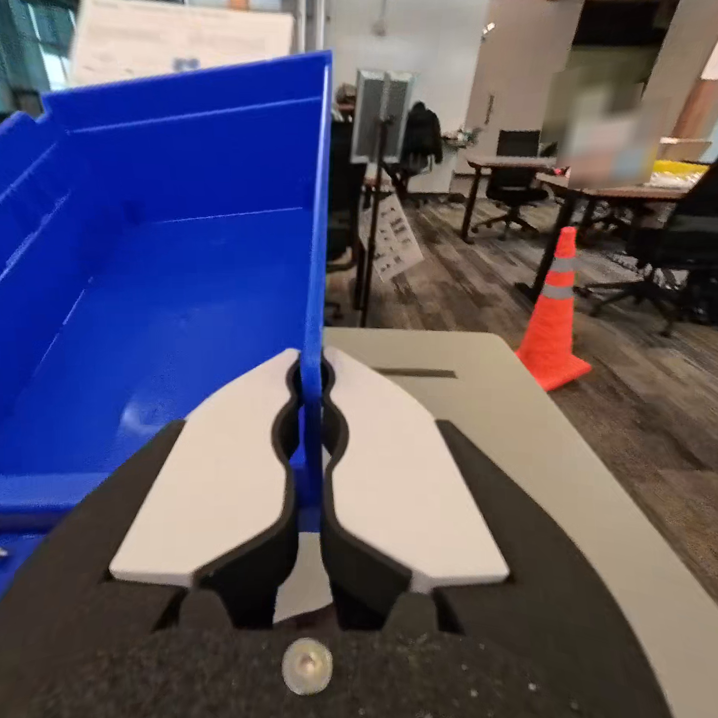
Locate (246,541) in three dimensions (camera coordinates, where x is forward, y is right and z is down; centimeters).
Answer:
(6.4, -1.9, 3.1)

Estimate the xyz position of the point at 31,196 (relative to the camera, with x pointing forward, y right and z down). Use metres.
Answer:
(0.253, -0.217, -0.107)

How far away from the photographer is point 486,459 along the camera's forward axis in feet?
0.29

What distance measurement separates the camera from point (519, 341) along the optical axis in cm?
250.7

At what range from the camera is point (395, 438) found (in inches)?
3.56

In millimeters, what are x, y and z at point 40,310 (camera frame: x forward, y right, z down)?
(245, -208, -31)

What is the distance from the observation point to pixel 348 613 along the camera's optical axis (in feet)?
1.07

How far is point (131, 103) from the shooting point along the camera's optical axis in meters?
0.28

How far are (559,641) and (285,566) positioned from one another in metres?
0.04

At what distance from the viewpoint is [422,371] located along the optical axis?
71.9cm

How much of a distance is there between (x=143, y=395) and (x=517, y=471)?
455 millimetres

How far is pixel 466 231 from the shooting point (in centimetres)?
455.0

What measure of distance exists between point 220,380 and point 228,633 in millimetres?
191

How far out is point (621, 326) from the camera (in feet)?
9.25

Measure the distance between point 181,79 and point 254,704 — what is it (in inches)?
13.73

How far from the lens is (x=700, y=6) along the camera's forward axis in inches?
212.73
